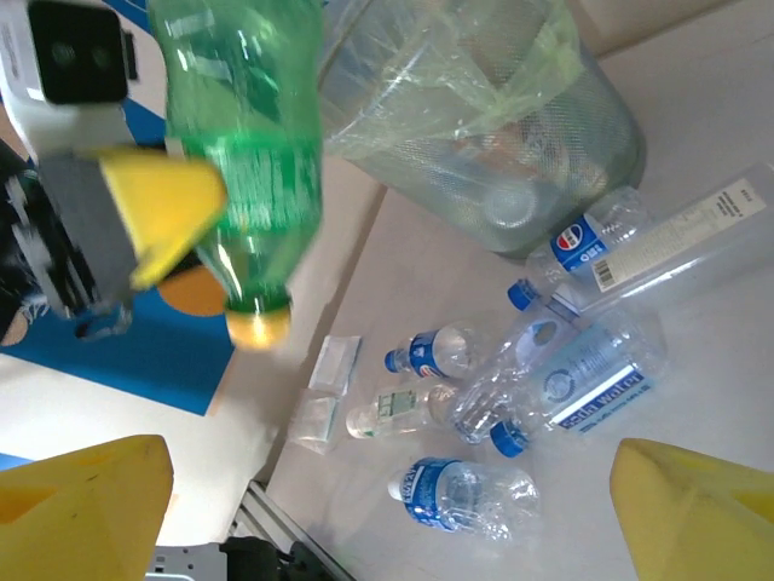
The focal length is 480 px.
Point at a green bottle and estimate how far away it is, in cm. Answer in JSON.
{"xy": [240, 57], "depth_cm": 17.1}
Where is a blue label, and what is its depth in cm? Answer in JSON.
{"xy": [578, 245], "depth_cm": 44.1}
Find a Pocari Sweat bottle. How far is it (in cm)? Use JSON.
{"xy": [450, 495], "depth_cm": 42.8}
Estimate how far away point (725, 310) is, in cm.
37.0
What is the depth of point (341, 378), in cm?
74.8
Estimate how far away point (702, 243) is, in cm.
35.3
